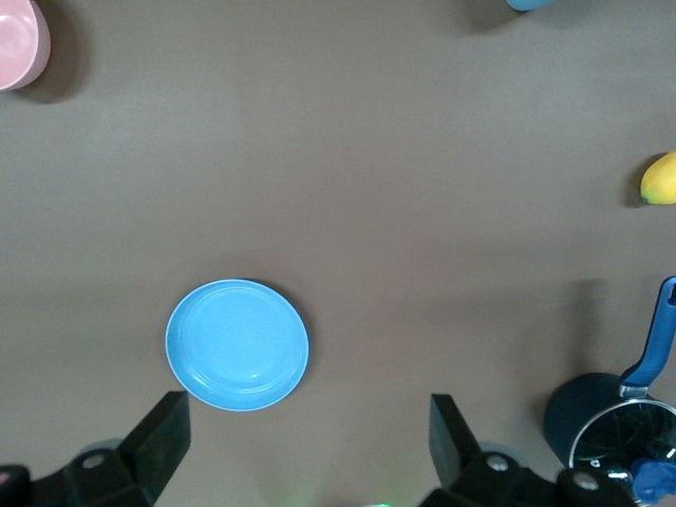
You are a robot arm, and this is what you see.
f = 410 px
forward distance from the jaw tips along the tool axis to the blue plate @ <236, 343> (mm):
411
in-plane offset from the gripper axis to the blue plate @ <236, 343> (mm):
135 left, then 115 down
